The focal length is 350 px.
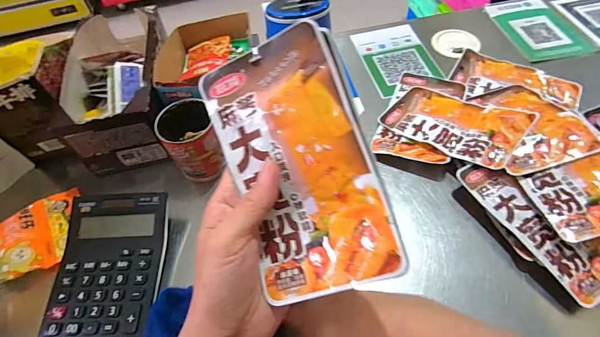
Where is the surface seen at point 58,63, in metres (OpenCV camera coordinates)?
(-0.273, -0.118, 0.391)

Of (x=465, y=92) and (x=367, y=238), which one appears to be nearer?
(x=367, y=238)

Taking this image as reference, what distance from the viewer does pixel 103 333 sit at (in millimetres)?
305

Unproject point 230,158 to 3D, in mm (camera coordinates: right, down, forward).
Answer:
(-46, -7, 230)

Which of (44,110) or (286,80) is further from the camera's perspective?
(44,110)

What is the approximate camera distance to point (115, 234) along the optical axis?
0.347 metres

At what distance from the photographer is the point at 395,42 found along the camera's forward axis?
53.0 cm

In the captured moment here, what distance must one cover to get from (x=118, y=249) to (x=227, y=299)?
19.9 centimetres

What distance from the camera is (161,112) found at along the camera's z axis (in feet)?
1.241

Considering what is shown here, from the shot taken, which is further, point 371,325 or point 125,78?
point 125,78

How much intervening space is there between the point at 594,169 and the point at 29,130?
22.93 inches

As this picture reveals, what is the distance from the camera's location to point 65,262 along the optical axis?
339mm

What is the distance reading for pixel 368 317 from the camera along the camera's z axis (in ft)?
0.783

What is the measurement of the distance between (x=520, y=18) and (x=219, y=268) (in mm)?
614

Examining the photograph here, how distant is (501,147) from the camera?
357mm

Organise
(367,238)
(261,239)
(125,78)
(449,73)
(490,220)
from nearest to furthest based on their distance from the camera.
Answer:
(367,238)
(261,239)
(490,220)
(125,78)
(449,73)

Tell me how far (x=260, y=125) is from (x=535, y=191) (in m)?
0.275

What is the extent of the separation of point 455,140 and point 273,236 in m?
0.264

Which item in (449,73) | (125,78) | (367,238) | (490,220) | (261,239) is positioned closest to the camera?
(367,238)

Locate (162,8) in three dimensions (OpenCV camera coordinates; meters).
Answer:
(-0.797, -0.929, 2.014)

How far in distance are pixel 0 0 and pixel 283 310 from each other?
2152 mm

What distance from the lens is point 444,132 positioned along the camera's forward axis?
398 millimetres

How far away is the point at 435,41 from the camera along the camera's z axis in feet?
1.719
